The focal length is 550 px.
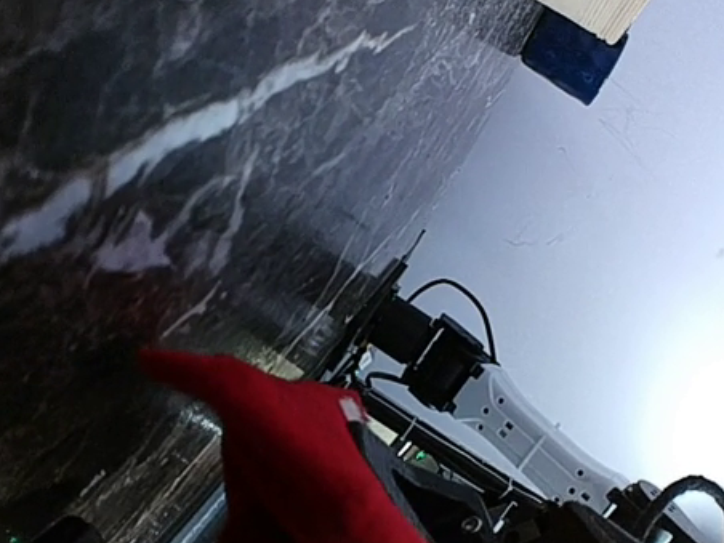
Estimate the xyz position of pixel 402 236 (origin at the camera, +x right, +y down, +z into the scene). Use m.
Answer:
(0.035, -0.030, 0.476)

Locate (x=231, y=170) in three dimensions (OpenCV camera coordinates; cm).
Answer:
(-1.9, -1.5, 8.0)

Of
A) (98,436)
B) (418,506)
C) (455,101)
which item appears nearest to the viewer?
(98,436)

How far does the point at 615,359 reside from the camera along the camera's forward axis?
773 millimetres

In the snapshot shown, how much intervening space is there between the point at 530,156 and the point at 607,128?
0.379 ft

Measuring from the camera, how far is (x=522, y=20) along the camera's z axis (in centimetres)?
35.0

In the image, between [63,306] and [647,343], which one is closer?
[63,306]

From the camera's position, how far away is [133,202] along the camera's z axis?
0.060 meters

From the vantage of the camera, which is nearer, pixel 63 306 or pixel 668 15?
pixel 63 306

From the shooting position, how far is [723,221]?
665 mm

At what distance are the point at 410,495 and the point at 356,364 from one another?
1.587ft

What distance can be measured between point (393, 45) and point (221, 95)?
0.063 m

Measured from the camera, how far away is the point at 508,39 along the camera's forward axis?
0.329 m

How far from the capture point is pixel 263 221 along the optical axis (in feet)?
0.356

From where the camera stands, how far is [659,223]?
0.696 m

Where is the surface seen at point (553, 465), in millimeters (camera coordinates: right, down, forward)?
(181, 181, 475)

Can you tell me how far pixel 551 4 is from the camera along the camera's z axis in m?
0.228

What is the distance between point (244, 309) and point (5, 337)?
0.086 metres

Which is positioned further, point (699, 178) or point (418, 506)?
point (699, 178)

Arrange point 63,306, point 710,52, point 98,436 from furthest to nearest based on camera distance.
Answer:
1. point 710,52
2. point 98,436
3. point 63,306

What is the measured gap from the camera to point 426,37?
0.450 ft

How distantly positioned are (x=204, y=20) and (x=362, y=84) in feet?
0.215

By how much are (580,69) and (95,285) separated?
0.521 m
